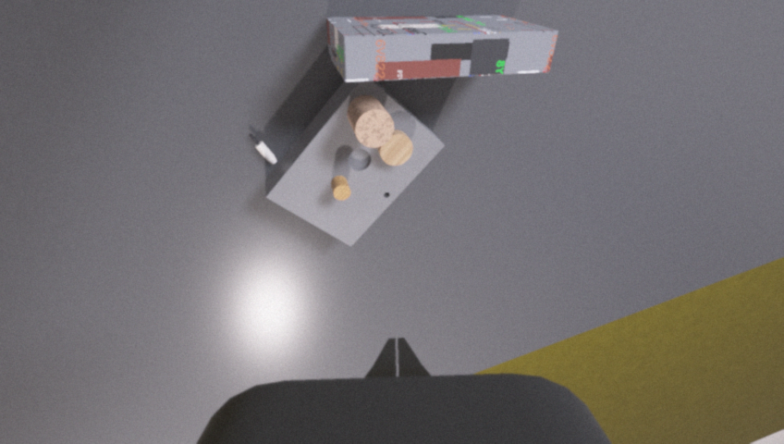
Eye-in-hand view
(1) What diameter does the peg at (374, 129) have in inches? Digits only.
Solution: 1.5
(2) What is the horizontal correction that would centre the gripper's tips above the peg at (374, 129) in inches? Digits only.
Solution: 2.1
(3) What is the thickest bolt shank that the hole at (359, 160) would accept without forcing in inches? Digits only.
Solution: 1.0
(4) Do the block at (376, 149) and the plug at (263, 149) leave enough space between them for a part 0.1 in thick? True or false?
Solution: True
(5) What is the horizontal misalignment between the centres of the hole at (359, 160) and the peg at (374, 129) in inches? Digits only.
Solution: 2.1
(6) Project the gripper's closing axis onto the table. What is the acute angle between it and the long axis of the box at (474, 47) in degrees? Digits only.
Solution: 3
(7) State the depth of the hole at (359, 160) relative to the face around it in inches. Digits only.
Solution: 0.3
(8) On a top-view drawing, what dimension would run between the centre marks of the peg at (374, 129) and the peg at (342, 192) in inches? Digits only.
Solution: 3.4
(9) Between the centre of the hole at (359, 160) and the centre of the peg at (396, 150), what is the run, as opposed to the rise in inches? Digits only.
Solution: 1.6
